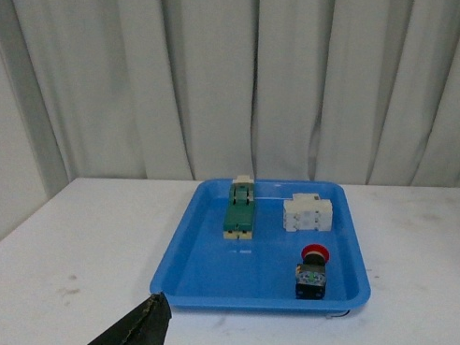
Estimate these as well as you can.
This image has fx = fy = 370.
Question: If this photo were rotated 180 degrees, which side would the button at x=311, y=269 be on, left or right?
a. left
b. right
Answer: a.

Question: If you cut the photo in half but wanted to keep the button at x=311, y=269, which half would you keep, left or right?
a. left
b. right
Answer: b.

